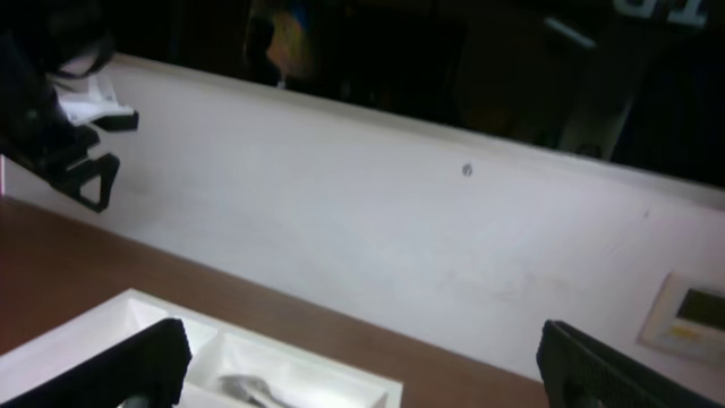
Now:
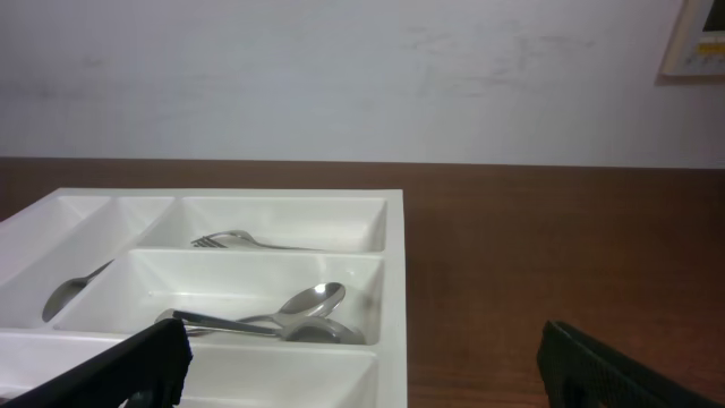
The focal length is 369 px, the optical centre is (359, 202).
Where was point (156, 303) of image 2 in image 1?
out of view
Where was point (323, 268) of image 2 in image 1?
out of view
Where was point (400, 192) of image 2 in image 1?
[401, 385]
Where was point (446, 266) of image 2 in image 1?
out of view
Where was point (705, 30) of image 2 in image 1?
[677, 316]
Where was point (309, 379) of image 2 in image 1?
out of view
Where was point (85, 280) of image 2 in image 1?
hidden
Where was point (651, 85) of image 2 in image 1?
[633, 342]
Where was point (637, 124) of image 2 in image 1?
hidden
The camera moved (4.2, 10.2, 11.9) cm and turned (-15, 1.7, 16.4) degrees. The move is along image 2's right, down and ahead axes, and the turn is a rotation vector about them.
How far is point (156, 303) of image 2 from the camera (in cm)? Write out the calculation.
Same point in image 1: out of view, so can't triangulate
Depth by eye ≈ 34.6 cm
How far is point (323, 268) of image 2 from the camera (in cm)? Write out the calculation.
Same point in image 1: out of view, so can't triangulate
Depth by eye ≈ 33.2 cm
